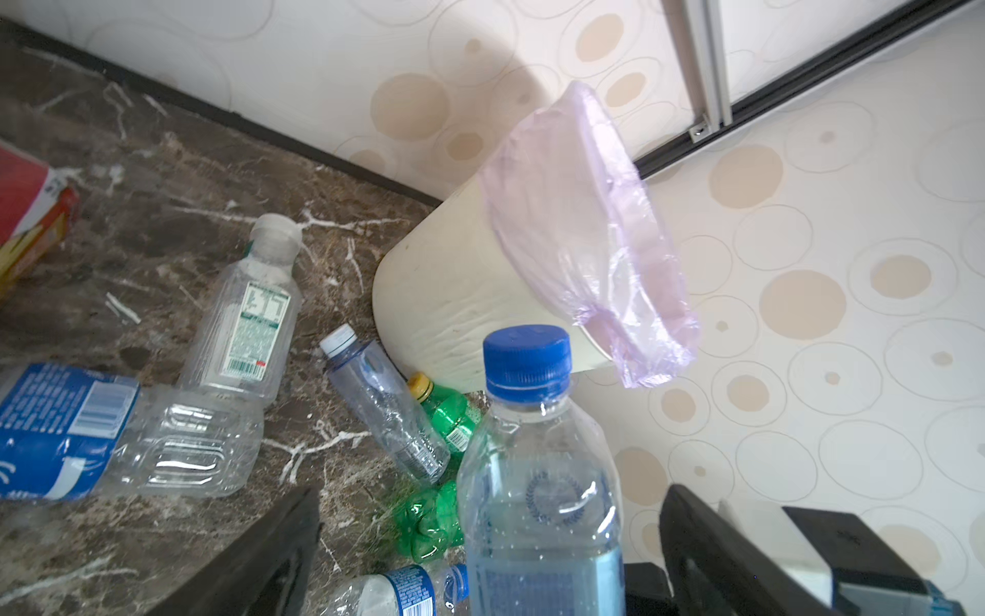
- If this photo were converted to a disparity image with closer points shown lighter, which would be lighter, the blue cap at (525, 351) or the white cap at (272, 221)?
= the blue cap
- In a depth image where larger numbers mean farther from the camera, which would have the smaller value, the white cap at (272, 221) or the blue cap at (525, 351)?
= the blue cap
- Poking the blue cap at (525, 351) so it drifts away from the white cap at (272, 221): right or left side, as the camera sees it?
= left
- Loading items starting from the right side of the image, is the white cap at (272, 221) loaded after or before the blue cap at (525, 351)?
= after
